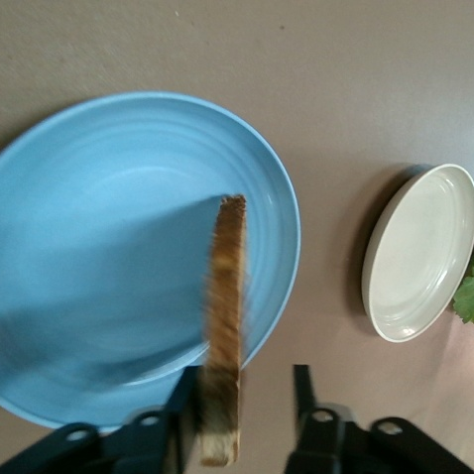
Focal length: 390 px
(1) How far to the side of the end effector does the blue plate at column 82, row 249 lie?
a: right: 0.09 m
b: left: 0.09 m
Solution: b: left: 0.09 m
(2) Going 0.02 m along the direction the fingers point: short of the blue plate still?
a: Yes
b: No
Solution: a: Yes
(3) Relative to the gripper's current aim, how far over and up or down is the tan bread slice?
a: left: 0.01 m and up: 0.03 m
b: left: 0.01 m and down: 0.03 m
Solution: a: left: 0.01 m and up: 0.03 m
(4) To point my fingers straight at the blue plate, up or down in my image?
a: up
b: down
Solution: a: up
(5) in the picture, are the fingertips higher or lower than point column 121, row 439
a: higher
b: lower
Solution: a: higher
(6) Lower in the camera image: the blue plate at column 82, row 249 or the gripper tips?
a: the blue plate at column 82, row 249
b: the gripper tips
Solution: b: the gripper tips
